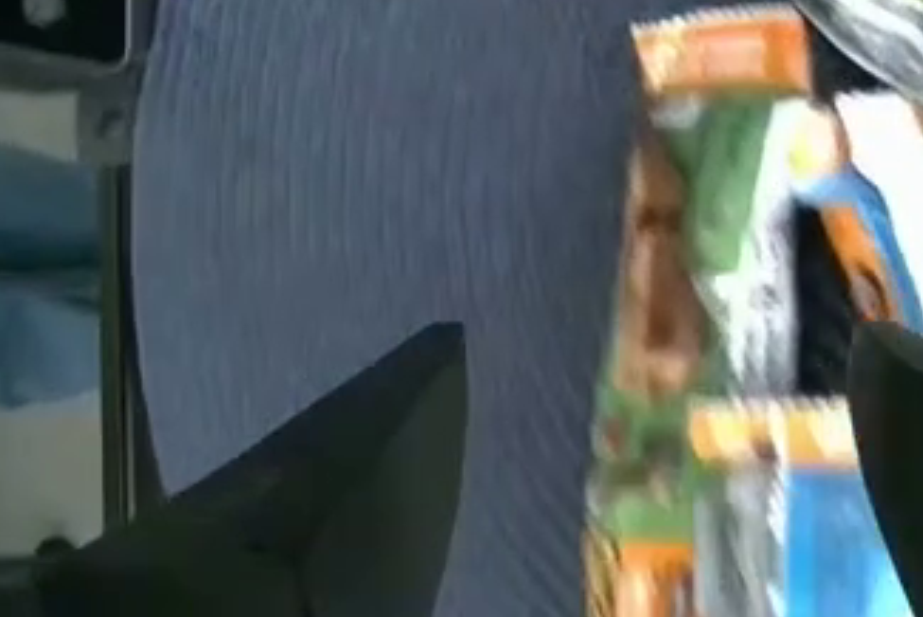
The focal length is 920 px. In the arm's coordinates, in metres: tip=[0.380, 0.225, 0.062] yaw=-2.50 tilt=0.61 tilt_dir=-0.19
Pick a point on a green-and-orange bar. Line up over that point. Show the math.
Green-and-orange bar: pixel (714, 280)
Spot straight below the gripper: (736, 337)
Error right in the image ≈ -0.003 m
Error up in the image ≈ 0.009 m
Image right, in the arm's axes = (cos(yaw), sin(yaw)) = (cos(-2.50), sin(-2.50)) = (-0.801, -0.598)
Image up, in the arm's axes = (-sin(yaw), cos(yaw)) = (0.598, -0.801)
Move = error right × image right + error up × image up = -0.003 × (-0.801, -0.598) + 0.009 × (0.598, -0.801) = (0.008, -0.005) m
Target = tip + move = (0.380, 0.225) + (0.008, -0.005) = (0.388, 0.220) m
Distance to move = √(0.008² + (-0.005)²) = 0.009 m
Already lined up (within 0.02 m)? 0.009 < 0.02, so yes
